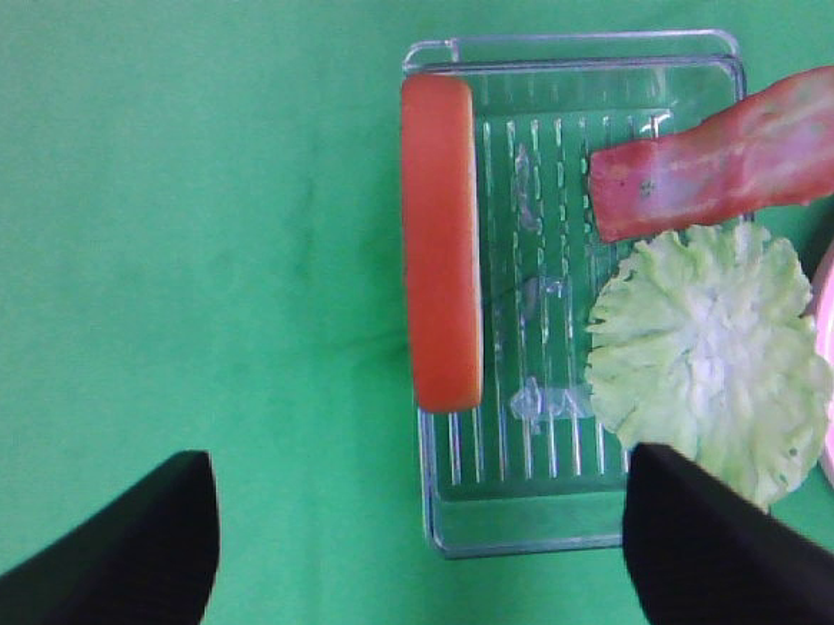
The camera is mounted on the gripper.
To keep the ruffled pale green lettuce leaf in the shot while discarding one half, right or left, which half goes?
Left
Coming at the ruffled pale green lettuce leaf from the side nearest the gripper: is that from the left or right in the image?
Left
